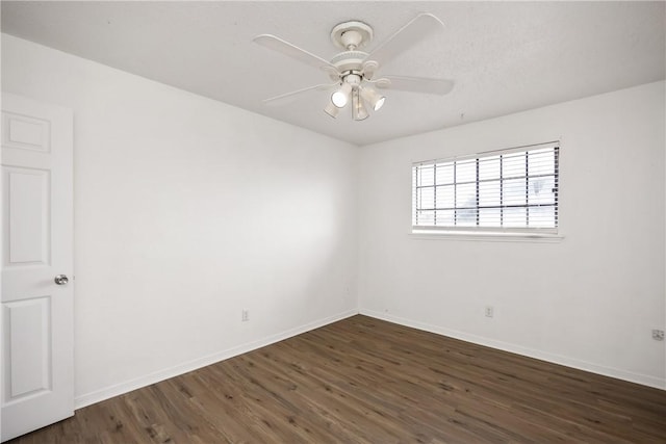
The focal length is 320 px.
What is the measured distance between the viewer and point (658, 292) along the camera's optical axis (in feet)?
8.86

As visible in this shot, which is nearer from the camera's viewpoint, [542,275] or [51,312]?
[51,312]

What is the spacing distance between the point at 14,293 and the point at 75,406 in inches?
37.4

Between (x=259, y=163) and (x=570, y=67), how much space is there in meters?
2.91

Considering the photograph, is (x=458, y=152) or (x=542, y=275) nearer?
(x=542, y=275)

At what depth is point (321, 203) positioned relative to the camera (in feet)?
14.1

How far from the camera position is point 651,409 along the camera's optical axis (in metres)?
2.38

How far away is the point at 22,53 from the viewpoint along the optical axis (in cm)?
212

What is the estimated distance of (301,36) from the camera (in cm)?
200

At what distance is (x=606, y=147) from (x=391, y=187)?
7.60 feet

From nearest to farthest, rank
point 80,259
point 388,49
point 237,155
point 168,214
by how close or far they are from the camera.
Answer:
point 388,49 < point 80,259 < point 168,214 < point 237,155

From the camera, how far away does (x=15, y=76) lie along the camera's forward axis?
2104 millimetres

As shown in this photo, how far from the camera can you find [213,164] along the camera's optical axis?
3137 millimetres

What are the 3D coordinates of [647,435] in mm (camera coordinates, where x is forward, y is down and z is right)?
(2096, 1407, 2077)

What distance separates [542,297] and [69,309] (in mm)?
4137

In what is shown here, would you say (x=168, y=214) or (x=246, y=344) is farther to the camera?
(x=246, y=344)

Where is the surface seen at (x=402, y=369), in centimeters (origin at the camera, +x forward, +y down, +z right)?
(300, 140, 65)

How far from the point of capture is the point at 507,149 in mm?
3486

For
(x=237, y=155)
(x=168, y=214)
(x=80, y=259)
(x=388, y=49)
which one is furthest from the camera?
(x=237, y=155)

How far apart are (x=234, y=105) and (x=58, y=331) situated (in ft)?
7.86

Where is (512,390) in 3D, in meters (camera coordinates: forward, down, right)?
(2.64, 1.40, 1.49)

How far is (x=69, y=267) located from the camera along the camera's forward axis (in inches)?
88.0

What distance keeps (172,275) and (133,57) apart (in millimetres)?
1768
